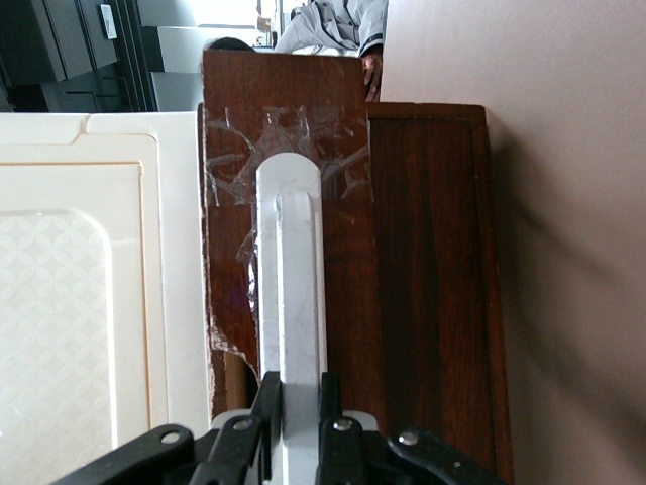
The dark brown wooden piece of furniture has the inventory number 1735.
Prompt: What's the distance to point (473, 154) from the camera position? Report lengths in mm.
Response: I'd say 292 mm.

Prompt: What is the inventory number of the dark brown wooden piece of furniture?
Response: 1735

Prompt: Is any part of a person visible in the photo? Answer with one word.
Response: Yes

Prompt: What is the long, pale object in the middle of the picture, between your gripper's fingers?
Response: A white bar handle

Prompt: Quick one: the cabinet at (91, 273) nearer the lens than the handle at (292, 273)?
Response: No

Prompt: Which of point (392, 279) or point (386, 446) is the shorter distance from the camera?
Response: point (386, 446)

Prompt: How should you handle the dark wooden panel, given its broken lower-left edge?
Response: Move it gently, avoiding the broken edge

